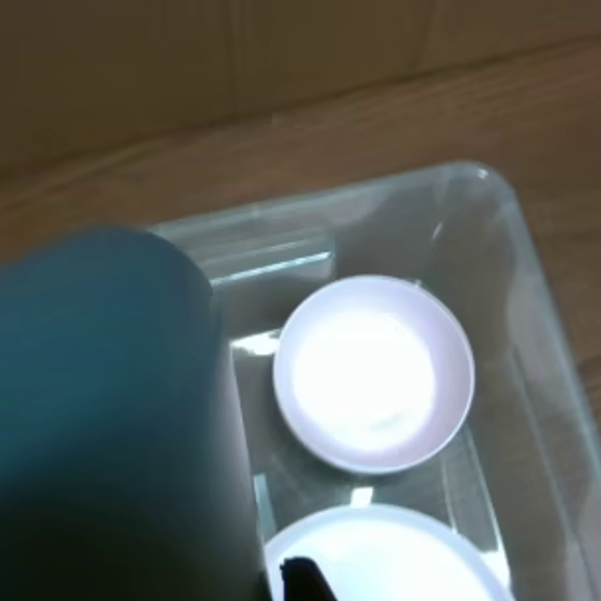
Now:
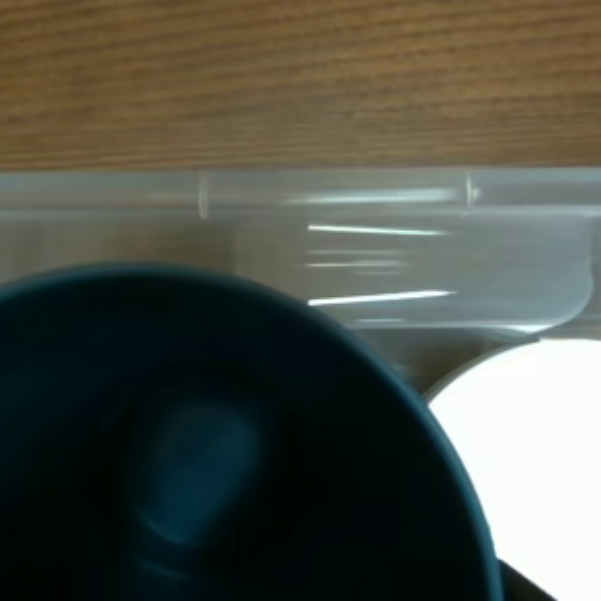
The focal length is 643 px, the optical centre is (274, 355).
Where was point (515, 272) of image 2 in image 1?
[298, 247]
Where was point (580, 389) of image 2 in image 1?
[361, 302]
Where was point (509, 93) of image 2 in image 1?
[324, 184]
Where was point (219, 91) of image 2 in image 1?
[171, 216]
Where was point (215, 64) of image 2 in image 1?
[167, 203]
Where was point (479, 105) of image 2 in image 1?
[309, 194]
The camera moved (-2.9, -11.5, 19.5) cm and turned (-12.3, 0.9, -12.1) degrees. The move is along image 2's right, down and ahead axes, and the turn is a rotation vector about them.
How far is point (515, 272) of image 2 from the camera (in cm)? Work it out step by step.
Match in image 1: (298, 247)
Lens distortion: small
Without the rotation = (298, 247) rotated by (12.3, -0.9, 12.1) degrees = (328, 106)
Shift in x = 328 − 515 = -187 px
Pixels from centre = 328 − 274 = 54 px
Depth = (focal length × move right − pixels from centre × move ahead) ÷ shift = (643 × (-2.9) − 54 × 19.5) ÷ (-187) = (-1864.7 − 1053) ÷ (-187) = -2917.7 ÷ (-187) = 15.6 cm
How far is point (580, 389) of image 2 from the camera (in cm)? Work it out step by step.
Match in image 1: (361, 302)
Lens distortion: small
Without the rotation = (361, 302) rotated by (12.3, -0.9, 12.1) degrees = (378, 179)
Shift in y = 179 − 389 = -210 px
Pixels from centre = 179 − 355 = -176 px
Depth = (focal length × move down − pixels from centre × move ahead) ÷ shift = (643 × (-11.5) − (-176) × 19.5) ÷ (-210) = (-7394.5 − (-3432)) ÷ (-210) = -3962.5 ÷ (-210) = 18.9 cm
